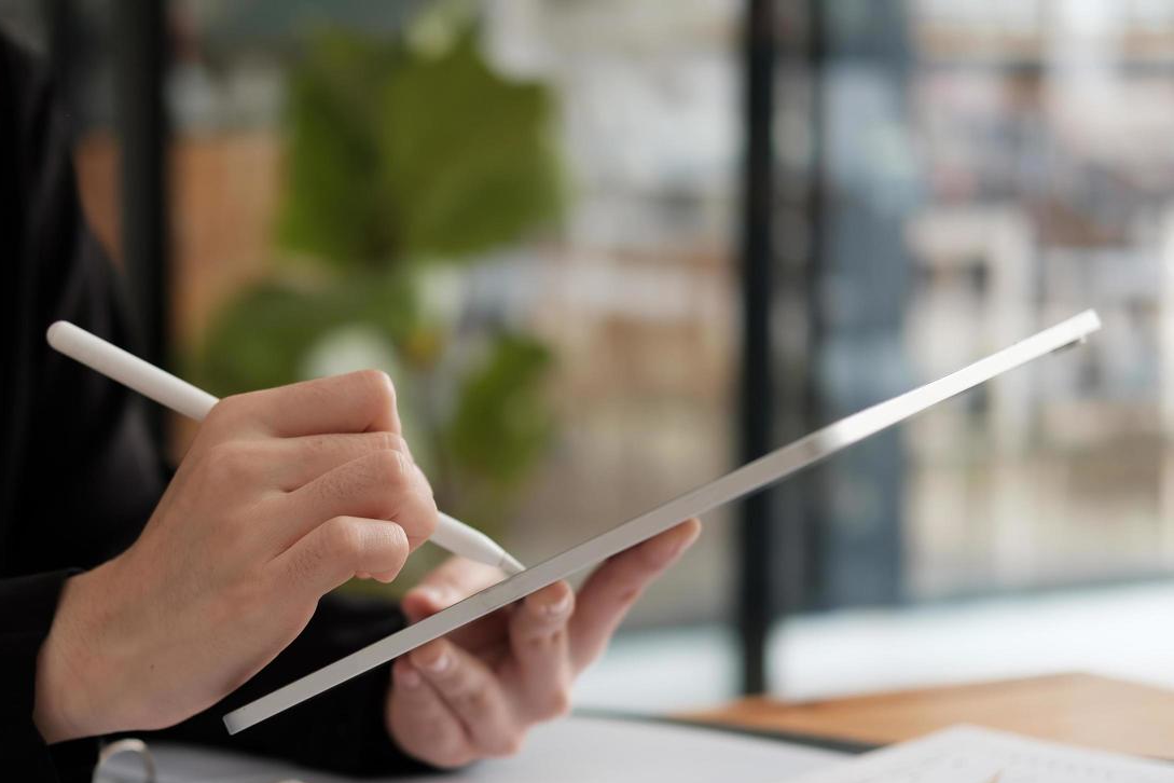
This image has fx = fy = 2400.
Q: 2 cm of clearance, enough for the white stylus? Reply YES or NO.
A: YES.
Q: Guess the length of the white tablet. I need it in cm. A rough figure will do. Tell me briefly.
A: It comes to about 23 cm.
